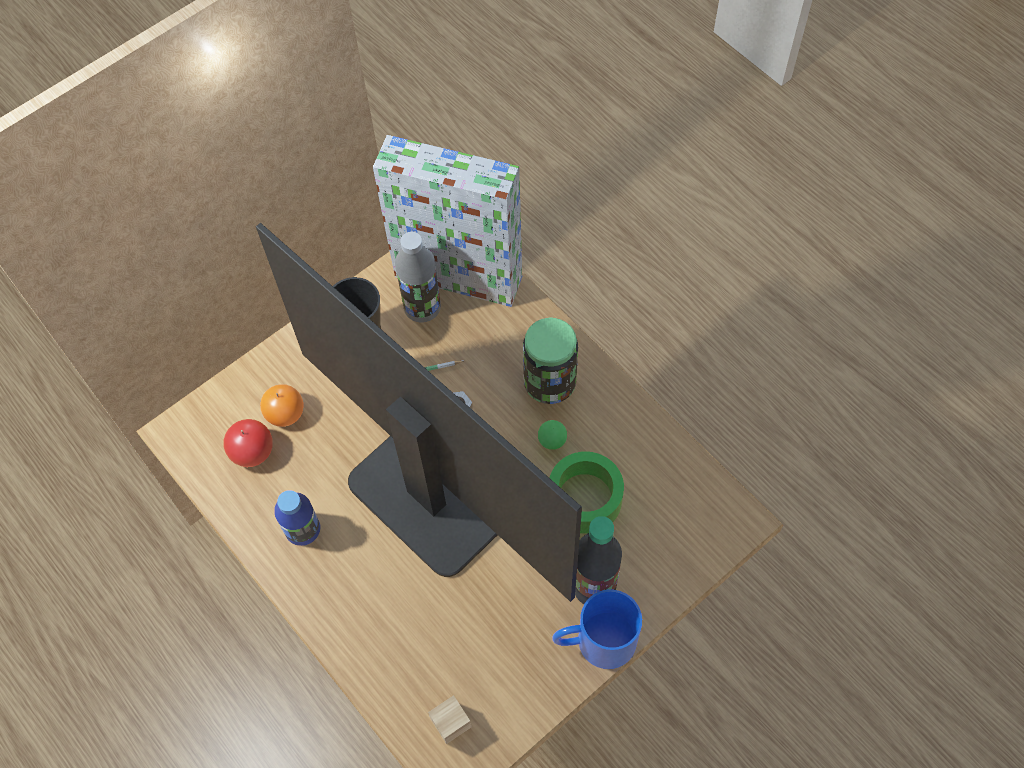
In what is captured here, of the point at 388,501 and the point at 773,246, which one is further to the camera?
the point at 773,246

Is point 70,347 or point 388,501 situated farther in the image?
point 70,347

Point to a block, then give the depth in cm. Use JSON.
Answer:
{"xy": [450, 719], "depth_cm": 157.2}

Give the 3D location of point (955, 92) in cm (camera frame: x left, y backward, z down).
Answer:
(-114.4, -315.3, -75.2)

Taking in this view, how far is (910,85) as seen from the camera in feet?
10.390

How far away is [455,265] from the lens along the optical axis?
6.018 feet

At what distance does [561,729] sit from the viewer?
96.24 inches

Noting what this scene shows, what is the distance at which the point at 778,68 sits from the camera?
3135mm

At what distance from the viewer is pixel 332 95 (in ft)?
6.434

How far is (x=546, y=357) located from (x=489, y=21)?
6.084 ft

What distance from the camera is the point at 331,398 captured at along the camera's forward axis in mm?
1829

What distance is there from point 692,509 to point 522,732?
393 millimetres

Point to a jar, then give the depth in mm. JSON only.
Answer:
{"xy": [550, 360], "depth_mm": 1701}

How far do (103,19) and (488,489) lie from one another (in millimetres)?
2396

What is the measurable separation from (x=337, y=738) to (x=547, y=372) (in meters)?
1.100

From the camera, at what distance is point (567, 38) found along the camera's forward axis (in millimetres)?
3264

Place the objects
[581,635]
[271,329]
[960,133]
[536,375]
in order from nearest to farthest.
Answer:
[581,635] → [536,375] → [271,329] → [960,133]

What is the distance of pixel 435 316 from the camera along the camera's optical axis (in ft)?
6.193

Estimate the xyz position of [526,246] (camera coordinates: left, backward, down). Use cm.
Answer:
(-3.5, -296.7, -33.4)
